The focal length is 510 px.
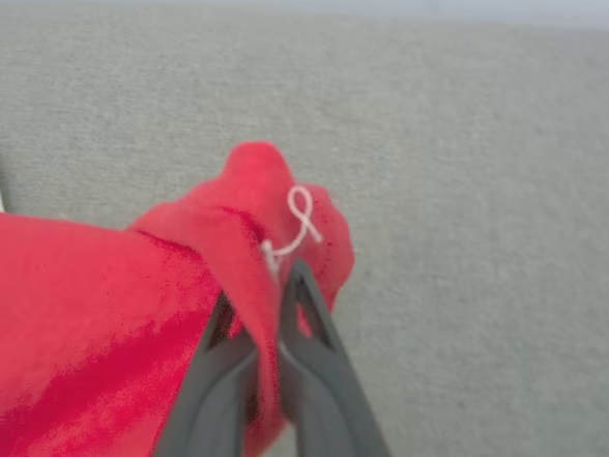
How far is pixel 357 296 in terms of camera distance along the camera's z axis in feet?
0.782

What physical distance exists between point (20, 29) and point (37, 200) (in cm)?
16.6

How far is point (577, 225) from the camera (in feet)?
0.879

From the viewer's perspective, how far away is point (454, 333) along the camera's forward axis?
23.2 cm

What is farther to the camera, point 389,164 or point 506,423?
point 389,164

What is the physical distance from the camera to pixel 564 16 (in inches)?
20.09

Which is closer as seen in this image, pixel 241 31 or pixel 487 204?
pixel 487 204

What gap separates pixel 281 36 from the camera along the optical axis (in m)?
0.349

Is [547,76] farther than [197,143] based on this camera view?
Yes

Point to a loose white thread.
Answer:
(302,210)

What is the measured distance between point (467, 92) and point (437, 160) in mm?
62

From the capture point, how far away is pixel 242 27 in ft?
1.163

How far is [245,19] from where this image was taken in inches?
14.32

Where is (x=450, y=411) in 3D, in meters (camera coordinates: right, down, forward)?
(0.061, 0.077, 0.215)

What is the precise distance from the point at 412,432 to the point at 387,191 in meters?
0.121

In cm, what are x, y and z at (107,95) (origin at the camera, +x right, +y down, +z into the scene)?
(-12.2, -8.2, 30.5)

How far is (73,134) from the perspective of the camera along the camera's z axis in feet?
0.938

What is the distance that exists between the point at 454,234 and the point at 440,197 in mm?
23

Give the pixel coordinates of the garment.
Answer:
[18, 320]
